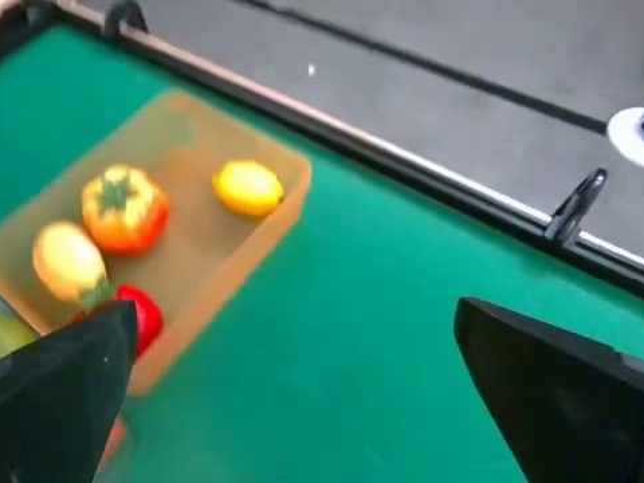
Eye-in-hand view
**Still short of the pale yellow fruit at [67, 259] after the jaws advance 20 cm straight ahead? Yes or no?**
yes

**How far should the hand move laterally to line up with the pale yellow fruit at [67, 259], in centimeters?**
17.9 cm to the left

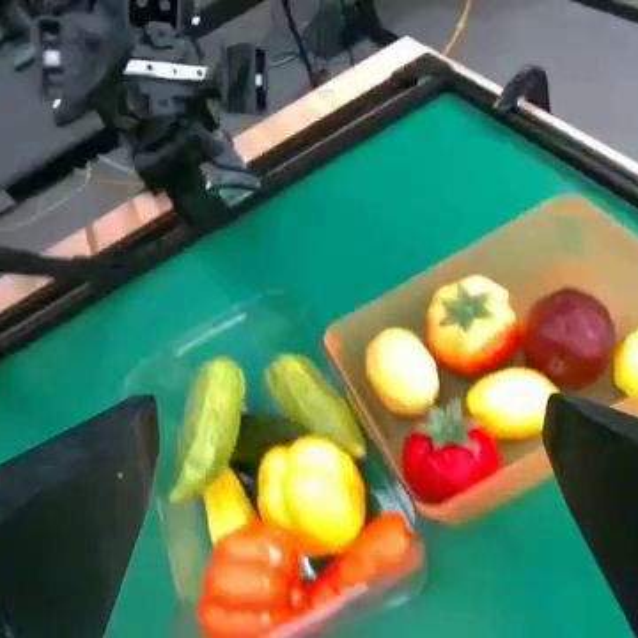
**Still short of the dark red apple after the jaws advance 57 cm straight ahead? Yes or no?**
no

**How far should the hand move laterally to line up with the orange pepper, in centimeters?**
4.6 cm to the left

